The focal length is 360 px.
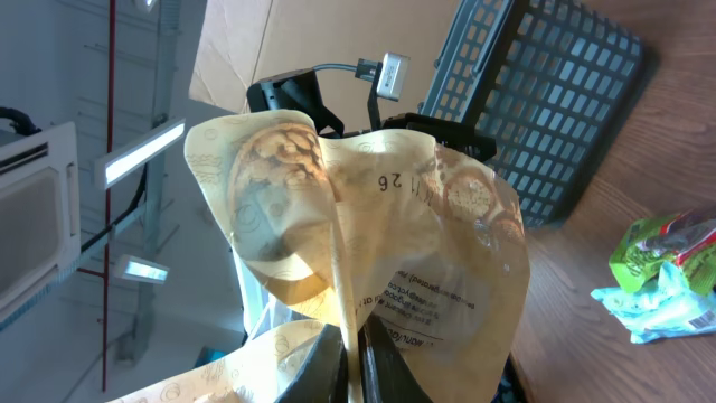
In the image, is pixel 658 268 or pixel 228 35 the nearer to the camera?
pixel 658 268

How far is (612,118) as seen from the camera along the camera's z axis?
59.1 centimetres

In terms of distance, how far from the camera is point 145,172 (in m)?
4.129

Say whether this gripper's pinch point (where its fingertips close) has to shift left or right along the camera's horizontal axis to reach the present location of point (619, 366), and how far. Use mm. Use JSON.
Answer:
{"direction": "right", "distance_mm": 350}

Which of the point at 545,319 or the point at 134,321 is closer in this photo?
the point at 545,319

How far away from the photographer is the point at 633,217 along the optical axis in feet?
1.719

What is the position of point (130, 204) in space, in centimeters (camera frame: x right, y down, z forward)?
(-262.4, 5.2, 421.4)

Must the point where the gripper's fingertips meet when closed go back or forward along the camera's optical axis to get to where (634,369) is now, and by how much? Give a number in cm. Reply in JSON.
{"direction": "forward", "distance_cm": 35.9}

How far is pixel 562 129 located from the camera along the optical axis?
0.583m

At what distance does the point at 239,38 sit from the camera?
105.3cm

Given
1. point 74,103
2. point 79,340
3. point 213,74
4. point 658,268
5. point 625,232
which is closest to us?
point 658,268

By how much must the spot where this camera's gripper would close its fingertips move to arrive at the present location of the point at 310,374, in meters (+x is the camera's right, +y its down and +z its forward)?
(-0.008, -0.004, -0.031)

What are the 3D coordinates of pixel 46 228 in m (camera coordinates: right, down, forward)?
(-2.557, 0.241, 2.978)

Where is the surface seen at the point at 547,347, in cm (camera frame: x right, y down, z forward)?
(32.5, 24.9, 60.8)

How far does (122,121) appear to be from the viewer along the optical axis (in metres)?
4.038

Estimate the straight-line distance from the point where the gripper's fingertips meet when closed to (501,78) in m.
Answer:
0.547

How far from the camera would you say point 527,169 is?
600mm

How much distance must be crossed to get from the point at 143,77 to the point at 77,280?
8.241ft

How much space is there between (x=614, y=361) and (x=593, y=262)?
14.8 cm

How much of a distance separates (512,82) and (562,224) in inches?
11.36

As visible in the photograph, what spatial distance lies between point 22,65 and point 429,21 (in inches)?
141.91

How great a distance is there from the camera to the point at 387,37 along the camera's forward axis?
101.9 cm

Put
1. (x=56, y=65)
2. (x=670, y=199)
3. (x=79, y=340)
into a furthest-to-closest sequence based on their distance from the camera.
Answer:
(x=79, y=340) → (x=56, y=65) → (x=670, y=199)

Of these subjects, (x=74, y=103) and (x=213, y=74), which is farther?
(x=74, y=103)

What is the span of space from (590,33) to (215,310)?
5.366 m

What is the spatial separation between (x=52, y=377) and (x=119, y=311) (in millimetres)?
892

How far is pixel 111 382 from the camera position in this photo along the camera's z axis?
467.0 centimetres
